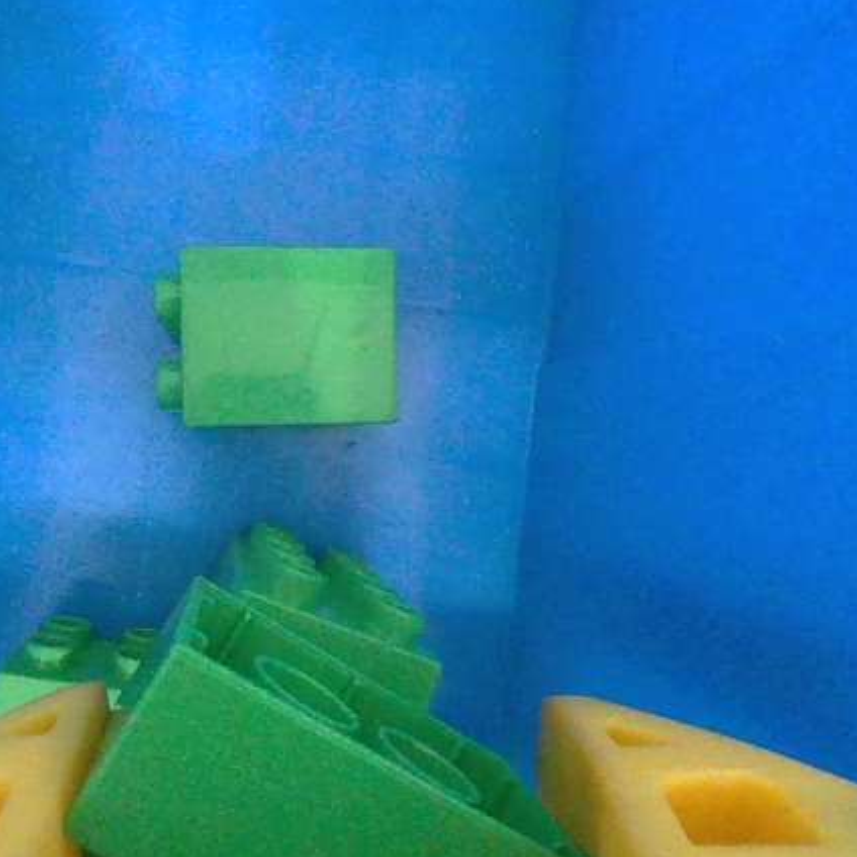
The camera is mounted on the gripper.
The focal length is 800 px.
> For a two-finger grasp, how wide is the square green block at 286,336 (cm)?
3.9 centimeters
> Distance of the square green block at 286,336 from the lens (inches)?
5.5 inches
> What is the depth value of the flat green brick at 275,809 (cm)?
6.7 centimeters
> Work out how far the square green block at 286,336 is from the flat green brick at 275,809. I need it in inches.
3.4 inches
